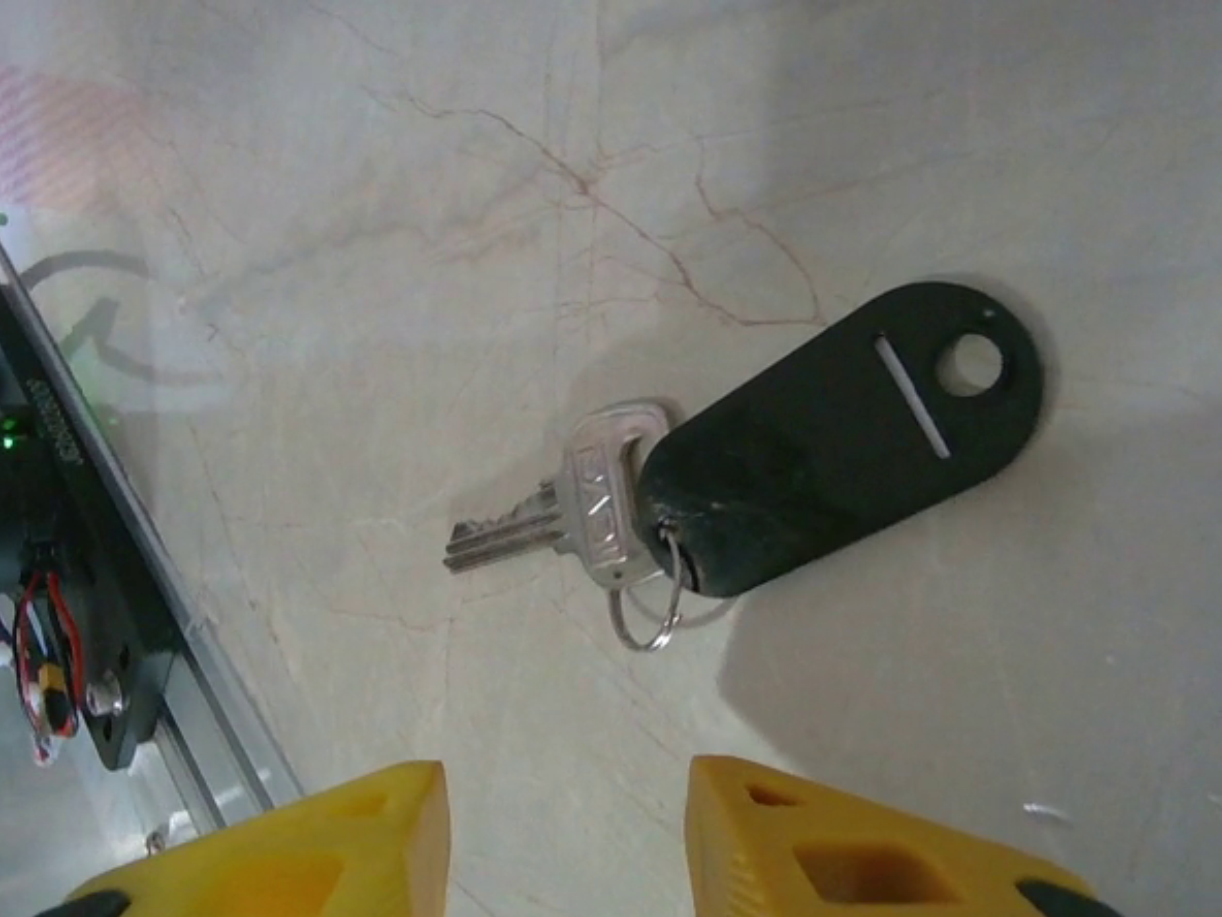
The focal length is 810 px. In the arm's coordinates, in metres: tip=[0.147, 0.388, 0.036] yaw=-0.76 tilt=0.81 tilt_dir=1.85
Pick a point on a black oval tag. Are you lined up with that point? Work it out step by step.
Black oval tag: at (841, 443)
Spot straight below the gripper: (688, 741)
Offset right in the picture ≈ 0.023 m
Offset up in the picture ≈ 0.041 m
Picture right, in the arm's axes = (cos(yaw), sin(yaw)) = (cos(-0.76), sin(-0.76)) = (0.725, -0.689)
Picture up, in the arm's axes = (-sin(yaw), cos(yaw)) = (0.689, 0.725)
Move = offset right × picture right + offset up × picture up = 0.023 × (0.725, -0.689) + 0.041 × (0.689, 0.725) = (0.045, 0.014) m
Goal = tip + move = (0.147, 0.388) + (0.045, 0.014) = (0.192, 0.402) m
Length of the move = √(0.045² + 0.014²) = 0.047 m
Lined up (within 0.02 m)? 0.047 ≥ 0.02, so no
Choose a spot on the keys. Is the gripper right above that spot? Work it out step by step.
Keys: at (570, 504)
Spot straight below the gripper: (688, 741)
Offset right in the picture ≈ -0.020 m
Offset up in the picture ≈ 0.032 m
Picture right, in the arm's axes = (cos(yaw), sin(yaw)) = (cos(-0.76), sin(-0.76)) = (0.725, -0.689)
Picture up, in the arm's axes = (-sin(yaw), cos(yaw)) = (0.689, 0.725)
Move = offset right × picture right + offset up × picture up = -0.020 × (0.725, -0.689) + 0.032 × (0.689, 0.725) = (0.008, 0.037) m
Goal = tip + move = (0.147, 0.388) + (0.008, 0.037) = (0.155, 0.425) m
Length of the move = √(0.008² + 0.037²) = 0.038 m
Lined up (within 0.02 m)? 0.038 ≥ 0.02, so no
